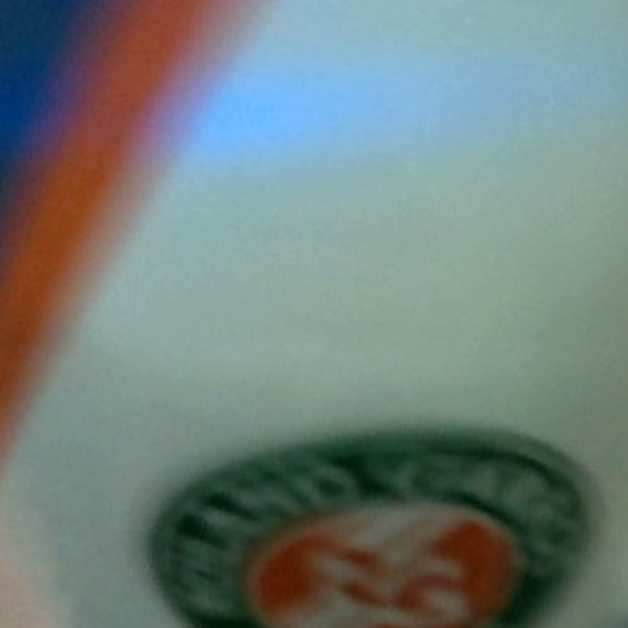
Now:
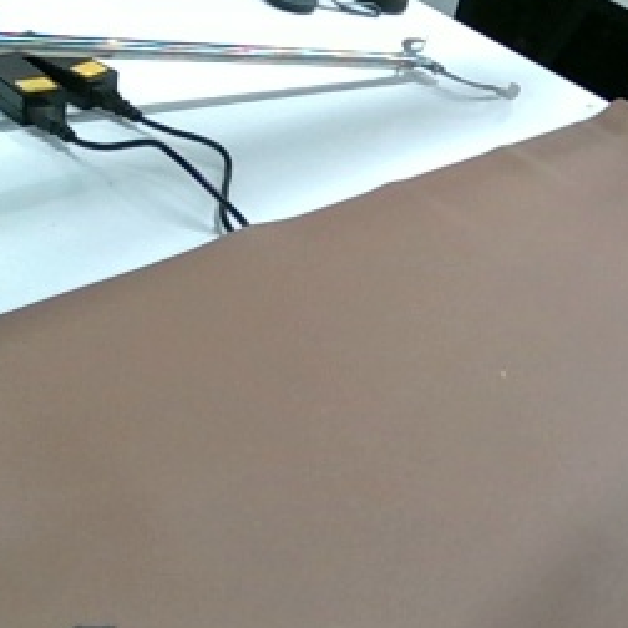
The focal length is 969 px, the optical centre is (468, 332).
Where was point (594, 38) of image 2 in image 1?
out of view
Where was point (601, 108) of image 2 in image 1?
out of view
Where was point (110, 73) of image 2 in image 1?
out of view
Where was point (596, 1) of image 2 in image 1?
out of view
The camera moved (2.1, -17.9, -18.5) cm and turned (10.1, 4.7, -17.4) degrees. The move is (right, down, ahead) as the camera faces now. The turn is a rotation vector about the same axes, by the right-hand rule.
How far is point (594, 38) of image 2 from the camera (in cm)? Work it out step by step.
Match in image 1: out of view, so can't triangulate
Depth ≈ 197.8 cm
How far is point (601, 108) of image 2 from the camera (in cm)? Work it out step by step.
Match in image 1: out of view, so can't triangulate
Depth ≈ 132.5 cm
